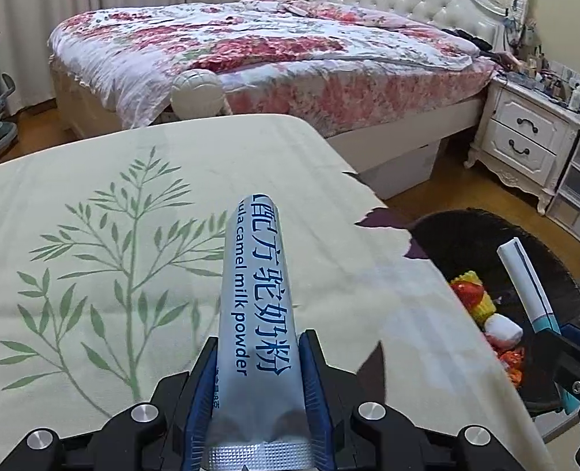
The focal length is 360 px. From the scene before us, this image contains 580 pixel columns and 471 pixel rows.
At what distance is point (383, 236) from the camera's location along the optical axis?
0.263 metres

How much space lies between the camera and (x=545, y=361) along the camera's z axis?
0.399ft

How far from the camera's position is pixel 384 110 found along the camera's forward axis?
3.328 feet

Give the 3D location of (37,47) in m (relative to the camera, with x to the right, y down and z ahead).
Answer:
(-1.819, -1.461, 1.860)

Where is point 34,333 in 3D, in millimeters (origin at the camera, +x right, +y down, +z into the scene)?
(-147, 55, 161)

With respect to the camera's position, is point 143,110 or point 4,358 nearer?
point 4,358

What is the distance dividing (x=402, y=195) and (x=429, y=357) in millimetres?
1392

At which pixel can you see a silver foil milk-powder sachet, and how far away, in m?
[255, 291], 0.111 m

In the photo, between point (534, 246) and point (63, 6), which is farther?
point (63, 6)

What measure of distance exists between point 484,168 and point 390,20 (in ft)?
3.199

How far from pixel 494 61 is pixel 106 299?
206.6 cm

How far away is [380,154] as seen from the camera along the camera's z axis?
1.148m

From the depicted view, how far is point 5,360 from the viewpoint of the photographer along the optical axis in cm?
14.3

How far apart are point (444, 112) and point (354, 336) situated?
1.426 m

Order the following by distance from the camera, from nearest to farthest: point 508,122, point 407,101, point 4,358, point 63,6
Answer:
1. point 4,358
2. point 407,101
3. point 508,122
4. point 63,6

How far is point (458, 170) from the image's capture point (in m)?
1.751

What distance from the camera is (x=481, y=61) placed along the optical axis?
1.418m

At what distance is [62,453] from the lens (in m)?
0.054
